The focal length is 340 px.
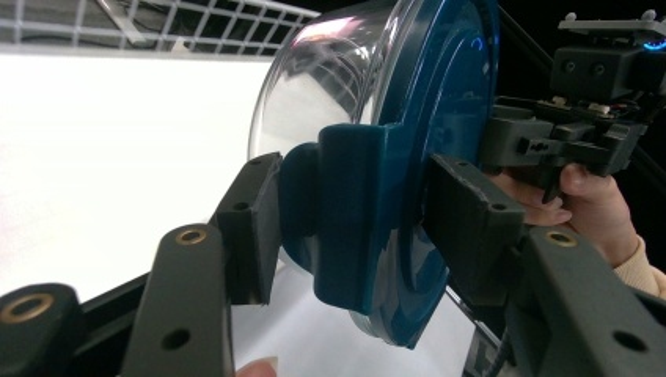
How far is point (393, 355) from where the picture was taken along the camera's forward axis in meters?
0.46

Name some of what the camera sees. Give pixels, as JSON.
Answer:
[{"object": "clear bowl", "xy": [330, 87]}]

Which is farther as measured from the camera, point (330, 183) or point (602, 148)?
point (602, 148)

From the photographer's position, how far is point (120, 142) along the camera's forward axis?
0.39m

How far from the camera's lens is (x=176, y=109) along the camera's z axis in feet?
1.57

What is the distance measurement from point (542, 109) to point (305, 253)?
0.691ft

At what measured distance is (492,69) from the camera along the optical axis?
0.18 metres

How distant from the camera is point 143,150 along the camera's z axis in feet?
1.33

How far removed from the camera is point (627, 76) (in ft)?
0.70

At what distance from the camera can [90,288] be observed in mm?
286

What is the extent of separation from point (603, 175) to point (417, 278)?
0.467ft

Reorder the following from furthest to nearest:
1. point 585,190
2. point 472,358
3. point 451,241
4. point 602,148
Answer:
point 472,358
point 585,190
point 602,148
point 451,241

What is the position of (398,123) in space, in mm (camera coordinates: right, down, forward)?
(19, -19, 98)

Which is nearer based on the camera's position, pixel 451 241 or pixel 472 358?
pixel 451 241

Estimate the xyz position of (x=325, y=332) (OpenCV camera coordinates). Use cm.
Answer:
(-0.9, 17.6, 41.9)

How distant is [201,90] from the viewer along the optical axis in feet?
1.75

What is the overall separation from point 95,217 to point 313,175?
12.22 inches

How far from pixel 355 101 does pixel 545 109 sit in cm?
19.0
